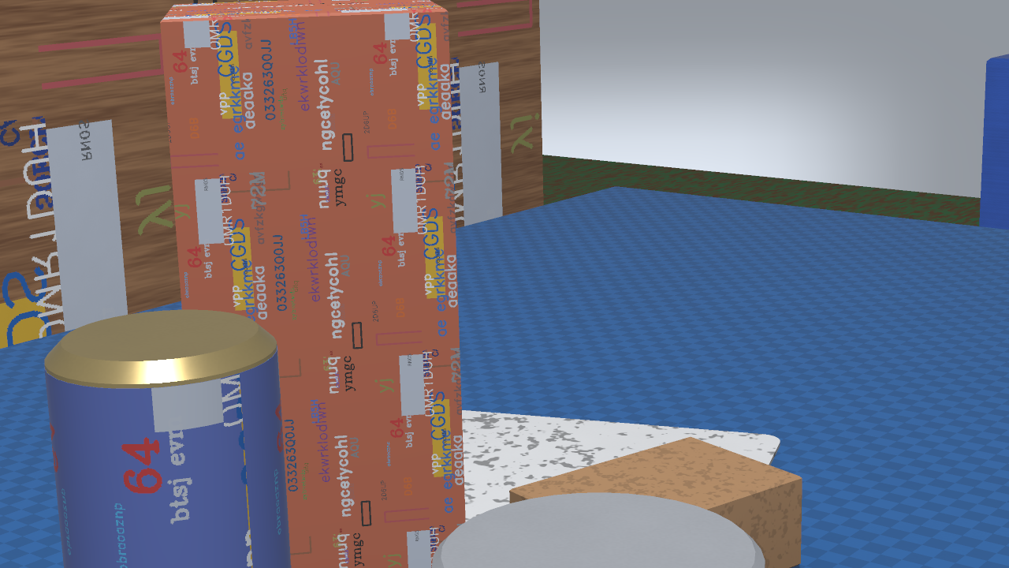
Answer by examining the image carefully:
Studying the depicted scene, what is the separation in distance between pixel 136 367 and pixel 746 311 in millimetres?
602

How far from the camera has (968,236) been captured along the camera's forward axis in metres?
1.090

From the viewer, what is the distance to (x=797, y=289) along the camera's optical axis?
37.68 inches

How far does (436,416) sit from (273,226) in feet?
0.245

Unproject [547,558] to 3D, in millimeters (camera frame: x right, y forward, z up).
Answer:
(9, 334, -57)

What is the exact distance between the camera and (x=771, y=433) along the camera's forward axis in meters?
0.706

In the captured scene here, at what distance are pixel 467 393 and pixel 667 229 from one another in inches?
15.59

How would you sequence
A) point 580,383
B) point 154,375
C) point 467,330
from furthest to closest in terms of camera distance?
point 467,330
point 580,383
point 154,375

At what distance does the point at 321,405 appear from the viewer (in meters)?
0.471

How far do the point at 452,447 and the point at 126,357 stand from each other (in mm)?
147

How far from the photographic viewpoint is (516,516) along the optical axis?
0.356m

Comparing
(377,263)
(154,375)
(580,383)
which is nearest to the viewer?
(154,375)

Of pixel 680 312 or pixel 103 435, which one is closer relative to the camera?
pixel 103 435

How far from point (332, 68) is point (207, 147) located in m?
0.041

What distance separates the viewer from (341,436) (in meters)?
0.474

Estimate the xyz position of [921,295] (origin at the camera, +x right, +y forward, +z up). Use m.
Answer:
(0.243, 0.936, -0.007)

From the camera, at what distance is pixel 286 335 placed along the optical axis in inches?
18.31

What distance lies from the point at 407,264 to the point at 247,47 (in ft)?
0.251

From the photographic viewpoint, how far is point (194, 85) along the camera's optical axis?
0.445m

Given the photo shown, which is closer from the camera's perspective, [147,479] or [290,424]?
[147,479]

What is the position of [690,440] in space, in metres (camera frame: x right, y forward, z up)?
(0.069, 0.594, -0.058)

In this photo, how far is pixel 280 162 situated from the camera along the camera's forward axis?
1.487ft
